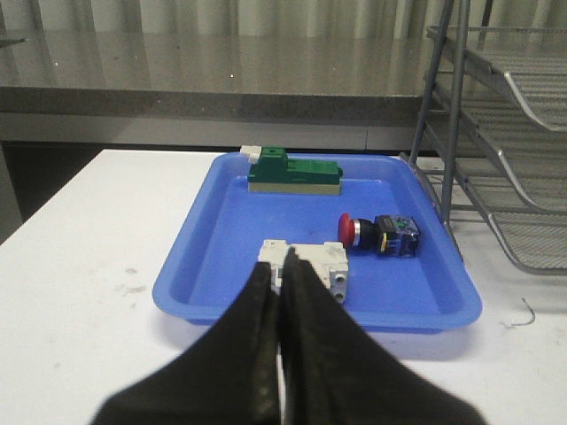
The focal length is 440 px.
To bring the rack at (523, 195) to the blue tray at (423, 294), should the robot move it toward the left or the right side of the image? left
Which way does the rack at (523, 195) have to go in the picture to reach the blue tray at (423, 294)? Up or down? down
